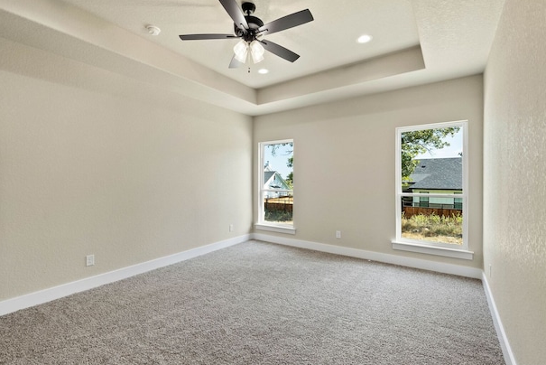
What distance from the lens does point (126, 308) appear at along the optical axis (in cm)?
268

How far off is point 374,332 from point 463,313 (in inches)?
40.0

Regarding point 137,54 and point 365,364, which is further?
point 137,54

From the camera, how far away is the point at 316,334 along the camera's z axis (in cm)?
223

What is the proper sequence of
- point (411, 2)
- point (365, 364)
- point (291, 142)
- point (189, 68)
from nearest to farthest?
point (365, 364) < point (411, 2) < point (189, 68) < point (291, 142)

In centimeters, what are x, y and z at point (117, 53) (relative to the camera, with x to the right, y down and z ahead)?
(-167, -138, 288)

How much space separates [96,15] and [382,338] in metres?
3.97

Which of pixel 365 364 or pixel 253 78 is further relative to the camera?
pixel 253 78

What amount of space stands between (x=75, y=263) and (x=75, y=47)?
2.34 m

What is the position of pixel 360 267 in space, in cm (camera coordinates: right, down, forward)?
(128, 124, 390)

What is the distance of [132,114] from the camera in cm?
363

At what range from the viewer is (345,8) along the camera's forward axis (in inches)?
101

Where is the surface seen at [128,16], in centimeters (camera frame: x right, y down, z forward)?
(-144, -165, 268)

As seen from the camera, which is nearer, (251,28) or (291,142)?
(251,28)

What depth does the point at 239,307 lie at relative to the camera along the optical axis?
8.88 feet

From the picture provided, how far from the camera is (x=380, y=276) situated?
3.54 meters

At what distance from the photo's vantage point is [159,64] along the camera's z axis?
327 centimetres

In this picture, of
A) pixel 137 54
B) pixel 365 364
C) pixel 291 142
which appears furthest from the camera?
pixel 291 142

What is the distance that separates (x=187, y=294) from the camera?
3.00 meters

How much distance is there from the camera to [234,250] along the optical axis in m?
4.82

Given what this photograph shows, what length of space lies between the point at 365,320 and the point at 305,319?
0.56 m

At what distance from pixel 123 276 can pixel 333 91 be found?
3939 millimetres

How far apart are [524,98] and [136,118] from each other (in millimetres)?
3964
